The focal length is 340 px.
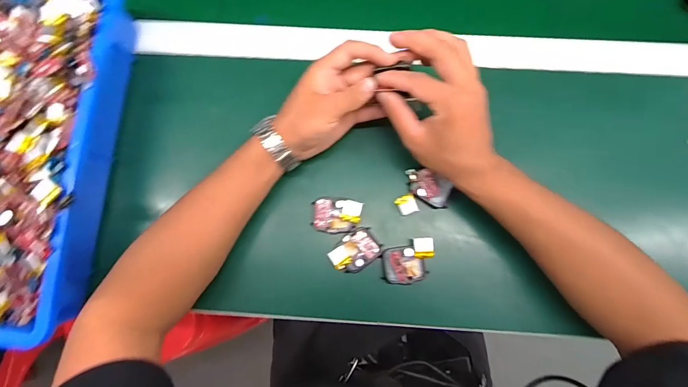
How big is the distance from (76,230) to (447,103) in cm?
36.9

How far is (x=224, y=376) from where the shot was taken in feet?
1.776

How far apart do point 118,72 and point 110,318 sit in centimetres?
26.3

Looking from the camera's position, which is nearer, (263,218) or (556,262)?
(556,262)

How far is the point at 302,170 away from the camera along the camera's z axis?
0.380 m

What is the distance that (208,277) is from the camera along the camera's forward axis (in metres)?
0.342

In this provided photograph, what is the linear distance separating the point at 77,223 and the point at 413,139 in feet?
1.098

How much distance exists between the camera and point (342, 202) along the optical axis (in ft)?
1.197

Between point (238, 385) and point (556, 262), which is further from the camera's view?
point (238, 385)

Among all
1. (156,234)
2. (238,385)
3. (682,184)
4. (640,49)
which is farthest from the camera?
(238,385)

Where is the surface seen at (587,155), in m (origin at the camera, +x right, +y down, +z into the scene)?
(0.307, -0.048, 0.422)

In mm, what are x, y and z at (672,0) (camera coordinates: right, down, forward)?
(425, -250, 433)

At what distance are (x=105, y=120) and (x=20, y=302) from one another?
192mm

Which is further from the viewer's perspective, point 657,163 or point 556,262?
point 657,163

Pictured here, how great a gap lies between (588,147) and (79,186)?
0.572 metres

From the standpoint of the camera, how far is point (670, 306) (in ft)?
0.928

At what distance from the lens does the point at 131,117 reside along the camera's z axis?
0.396 m

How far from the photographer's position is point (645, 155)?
1.255 ft

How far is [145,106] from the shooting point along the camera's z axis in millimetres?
405

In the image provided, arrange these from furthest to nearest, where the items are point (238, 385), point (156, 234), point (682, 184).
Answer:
point (238, 385), point (682, 184), point (156, 234)

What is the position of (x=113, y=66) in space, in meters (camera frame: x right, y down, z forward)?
(-0.245, -0.135, 0.356)

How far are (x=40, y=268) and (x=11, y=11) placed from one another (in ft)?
0.869

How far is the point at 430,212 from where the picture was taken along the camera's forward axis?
1.224 feet
